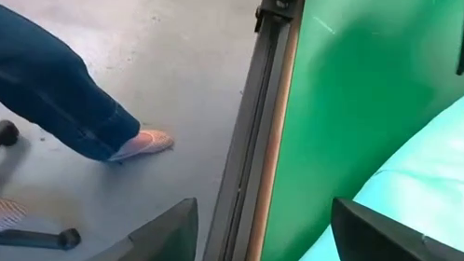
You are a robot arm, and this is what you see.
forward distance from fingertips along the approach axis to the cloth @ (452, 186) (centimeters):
2.8
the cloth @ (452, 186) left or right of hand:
right
